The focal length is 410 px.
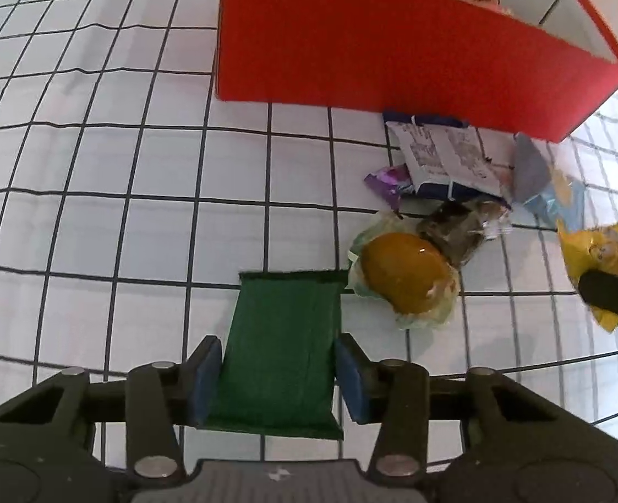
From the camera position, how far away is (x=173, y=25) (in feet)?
0.85

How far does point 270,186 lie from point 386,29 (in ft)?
0.35

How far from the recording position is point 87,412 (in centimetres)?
7.8

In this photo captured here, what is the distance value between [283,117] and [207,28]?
0.10m

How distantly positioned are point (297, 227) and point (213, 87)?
0.11m

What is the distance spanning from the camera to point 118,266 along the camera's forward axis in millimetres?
194

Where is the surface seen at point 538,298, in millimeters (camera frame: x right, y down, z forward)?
(153, 31, 242)

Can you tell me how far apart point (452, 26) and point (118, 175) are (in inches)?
7.79

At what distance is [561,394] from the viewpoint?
0.730ft

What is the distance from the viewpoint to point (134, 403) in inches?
3.02

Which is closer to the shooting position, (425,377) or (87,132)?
(425,377)

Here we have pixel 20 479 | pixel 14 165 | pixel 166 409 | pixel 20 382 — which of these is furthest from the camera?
pixel 14 165

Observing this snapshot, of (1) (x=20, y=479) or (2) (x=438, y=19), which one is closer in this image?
(1) (x=20, y=479)

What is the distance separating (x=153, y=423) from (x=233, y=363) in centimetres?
6.7

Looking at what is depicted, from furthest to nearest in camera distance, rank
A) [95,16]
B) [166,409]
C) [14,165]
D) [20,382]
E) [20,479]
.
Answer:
1. [95,16]
2. [14,165]
3. [20,382]
4. [166,409]
5. [20,479]

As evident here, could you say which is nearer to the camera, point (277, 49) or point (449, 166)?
point (277, 49)

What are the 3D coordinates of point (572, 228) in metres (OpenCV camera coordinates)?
(0.199, -0.016, 0.265)

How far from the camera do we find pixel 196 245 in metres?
0.21

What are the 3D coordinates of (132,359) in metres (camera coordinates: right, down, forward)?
(-0.084, 0.052, 0.181)

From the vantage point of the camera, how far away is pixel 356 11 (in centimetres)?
17.5

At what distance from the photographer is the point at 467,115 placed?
0.875 feet

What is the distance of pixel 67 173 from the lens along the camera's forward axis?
20.4 cm

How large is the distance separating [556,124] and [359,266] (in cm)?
21.2
